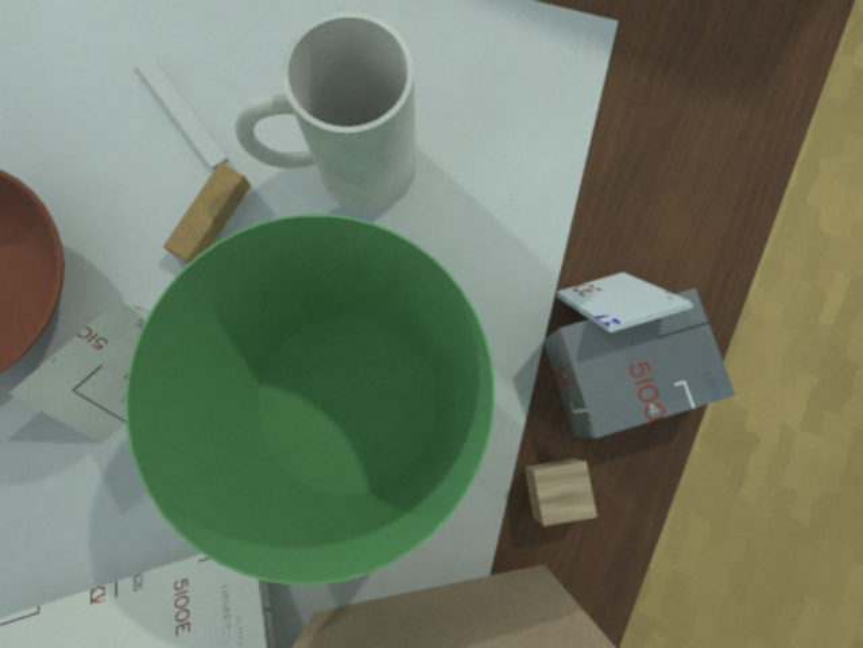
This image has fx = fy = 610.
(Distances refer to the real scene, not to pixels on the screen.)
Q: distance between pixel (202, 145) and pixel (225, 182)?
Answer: 4 centimeters.
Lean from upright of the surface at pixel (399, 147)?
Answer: 0°.
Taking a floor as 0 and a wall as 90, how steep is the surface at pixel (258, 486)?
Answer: 74°.
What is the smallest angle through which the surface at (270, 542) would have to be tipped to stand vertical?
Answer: 5°.
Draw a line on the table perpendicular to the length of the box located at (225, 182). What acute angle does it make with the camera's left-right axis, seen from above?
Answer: 26°.
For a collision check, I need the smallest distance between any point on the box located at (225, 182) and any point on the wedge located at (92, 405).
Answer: 4 centimeters.
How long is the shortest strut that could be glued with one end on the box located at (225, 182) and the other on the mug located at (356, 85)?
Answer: 2 centimeters.
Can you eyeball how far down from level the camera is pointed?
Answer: 80°.
